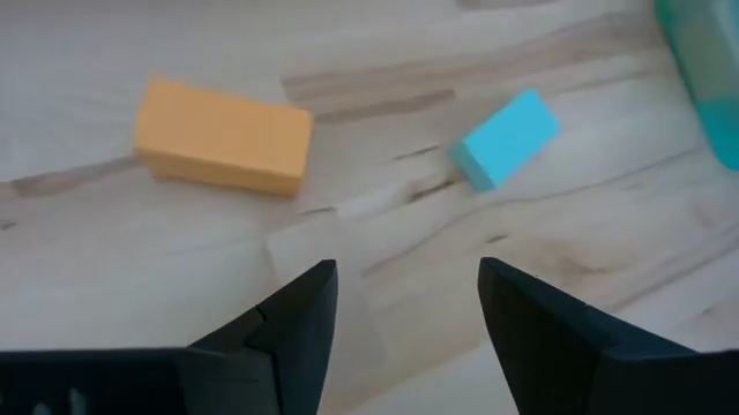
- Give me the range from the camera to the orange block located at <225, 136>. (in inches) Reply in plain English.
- Seen from the camera, the orange block located at <225, 136> lies at a depth of 5.5 inches.
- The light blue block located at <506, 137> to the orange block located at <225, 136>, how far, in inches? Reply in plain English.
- The distance of the light blue block located at <506, 137> from the orange block located at <225, 136> is about 5.4 inches.
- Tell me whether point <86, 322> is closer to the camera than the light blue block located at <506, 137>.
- yes
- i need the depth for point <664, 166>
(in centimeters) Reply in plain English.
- Measured from the camera, point <664, 166> is 24.9 centimeters away.
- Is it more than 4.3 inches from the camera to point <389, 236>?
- yes
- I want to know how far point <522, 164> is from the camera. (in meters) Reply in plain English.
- The z-distance from the camera to point <522, 164> is 0.197 meters.
